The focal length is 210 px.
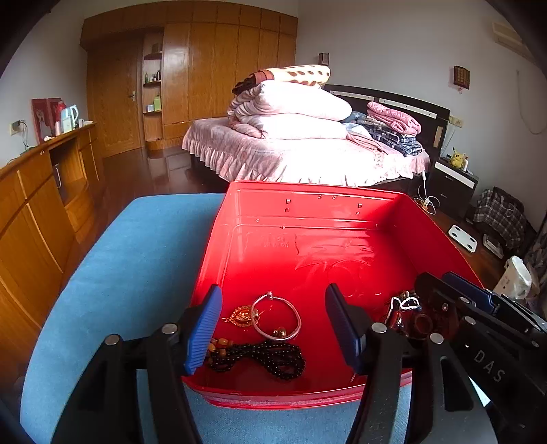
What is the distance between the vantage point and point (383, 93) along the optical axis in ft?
6.256

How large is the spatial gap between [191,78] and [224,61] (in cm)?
58.1

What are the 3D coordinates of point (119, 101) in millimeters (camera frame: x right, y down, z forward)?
(-2469, -2109, 2169)

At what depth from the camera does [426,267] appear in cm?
21.0

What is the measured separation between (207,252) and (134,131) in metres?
3.737

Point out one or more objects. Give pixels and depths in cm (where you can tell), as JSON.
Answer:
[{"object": "gold pendant", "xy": [241, 316], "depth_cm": 17.1}, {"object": "silver bangle", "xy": [276, 318]}, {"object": "red tin box", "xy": [308, 239], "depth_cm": 27.2}, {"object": "dark bead necklace", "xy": [263, 355]}, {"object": "wooden cabinet", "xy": [41, 205]}, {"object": "brown ring-shaped bangle", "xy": [422, 323]}]

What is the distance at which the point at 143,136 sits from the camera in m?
2.698

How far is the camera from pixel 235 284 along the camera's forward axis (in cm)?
20.6

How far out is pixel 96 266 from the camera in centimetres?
19.8

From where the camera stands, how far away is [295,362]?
0.454 feet

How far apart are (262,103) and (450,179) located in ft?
5.798

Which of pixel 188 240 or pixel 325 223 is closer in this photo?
pixel 188 240

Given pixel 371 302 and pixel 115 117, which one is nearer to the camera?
pixel 371 302

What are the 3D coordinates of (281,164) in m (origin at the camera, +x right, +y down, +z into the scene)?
(0.033, -0.276, 0.818)

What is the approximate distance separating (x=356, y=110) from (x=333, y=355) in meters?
3.016

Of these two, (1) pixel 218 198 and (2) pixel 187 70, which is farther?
(2) pixel 187 70

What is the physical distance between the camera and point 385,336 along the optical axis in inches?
2.57

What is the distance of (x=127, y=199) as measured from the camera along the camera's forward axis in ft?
4.783
